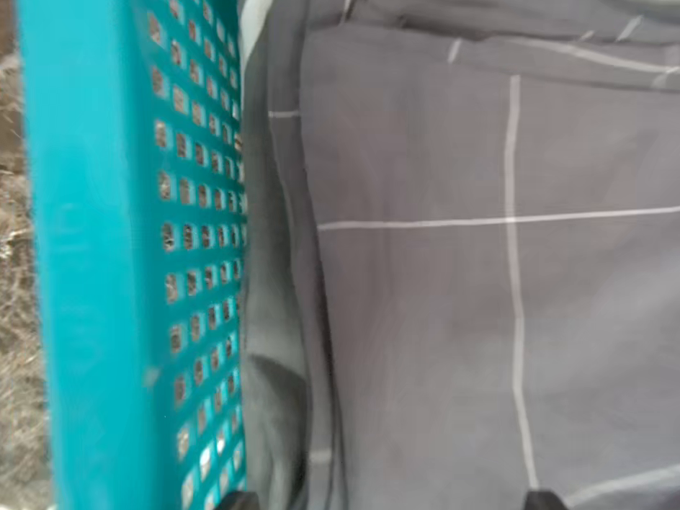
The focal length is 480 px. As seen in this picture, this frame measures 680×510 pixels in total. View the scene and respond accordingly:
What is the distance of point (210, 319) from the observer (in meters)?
0.131

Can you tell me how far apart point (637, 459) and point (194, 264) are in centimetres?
15.2

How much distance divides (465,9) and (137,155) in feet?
0.358

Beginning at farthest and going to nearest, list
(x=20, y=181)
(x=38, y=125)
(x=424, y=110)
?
1. (x=20, y=181)
2. (x=424, y=110)
3. (x=38, y=125)

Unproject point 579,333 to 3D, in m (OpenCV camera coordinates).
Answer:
(0.079, 0.024, 0.151)

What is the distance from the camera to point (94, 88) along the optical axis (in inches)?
3.59

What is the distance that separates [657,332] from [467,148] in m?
0.089

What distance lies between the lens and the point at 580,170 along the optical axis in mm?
151

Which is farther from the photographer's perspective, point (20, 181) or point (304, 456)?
point (20, 181)

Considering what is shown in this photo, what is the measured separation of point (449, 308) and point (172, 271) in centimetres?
8.2

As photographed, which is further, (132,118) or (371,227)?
(371,227)

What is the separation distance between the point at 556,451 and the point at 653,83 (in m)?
0.123

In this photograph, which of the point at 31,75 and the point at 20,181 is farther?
the point at 20,181

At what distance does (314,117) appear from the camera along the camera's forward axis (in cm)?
14.5

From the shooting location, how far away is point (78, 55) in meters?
0.091

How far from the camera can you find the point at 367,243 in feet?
0.481

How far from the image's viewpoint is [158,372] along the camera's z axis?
0.099 metres

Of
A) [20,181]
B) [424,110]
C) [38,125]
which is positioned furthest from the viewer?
[20,181]

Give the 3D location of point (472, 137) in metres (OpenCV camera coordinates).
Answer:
(0.042, -0.035, 0.148)

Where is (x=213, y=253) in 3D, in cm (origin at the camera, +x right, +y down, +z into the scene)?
(-3.3, -0.1, 13.4)

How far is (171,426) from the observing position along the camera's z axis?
102 mm

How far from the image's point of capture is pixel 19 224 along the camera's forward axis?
0.602 ft

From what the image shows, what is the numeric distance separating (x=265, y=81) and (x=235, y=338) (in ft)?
0.241
